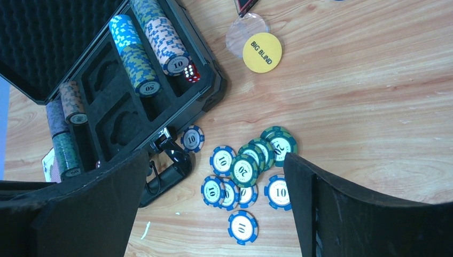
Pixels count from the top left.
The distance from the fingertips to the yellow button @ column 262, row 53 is 0.175 metres.
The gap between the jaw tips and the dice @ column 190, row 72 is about 0.160 metres.
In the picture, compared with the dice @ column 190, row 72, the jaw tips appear lower.
